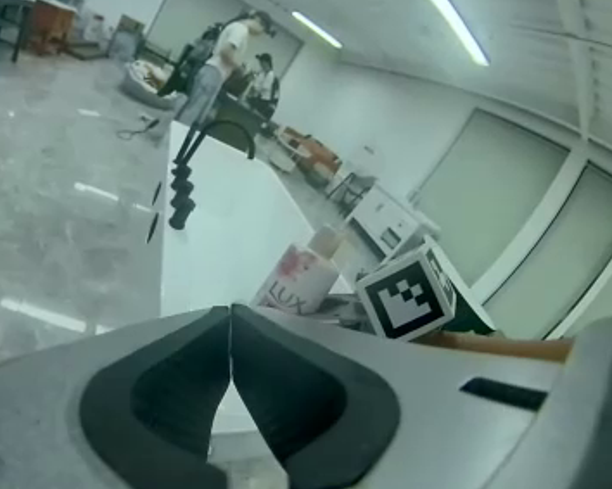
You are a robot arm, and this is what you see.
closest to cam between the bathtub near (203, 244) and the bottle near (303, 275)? bottle
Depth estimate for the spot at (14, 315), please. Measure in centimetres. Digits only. 55.2
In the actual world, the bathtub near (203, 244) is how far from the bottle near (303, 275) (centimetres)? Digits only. 47.4
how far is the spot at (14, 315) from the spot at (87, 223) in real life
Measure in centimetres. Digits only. 60.7
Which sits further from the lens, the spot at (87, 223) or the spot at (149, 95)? spot at (149, 95)
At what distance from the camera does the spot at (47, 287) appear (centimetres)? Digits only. 70.1
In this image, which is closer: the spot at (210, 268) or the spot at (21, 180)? spot at (210, 268)
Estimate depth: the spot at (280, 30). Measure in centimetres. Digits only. 419.4
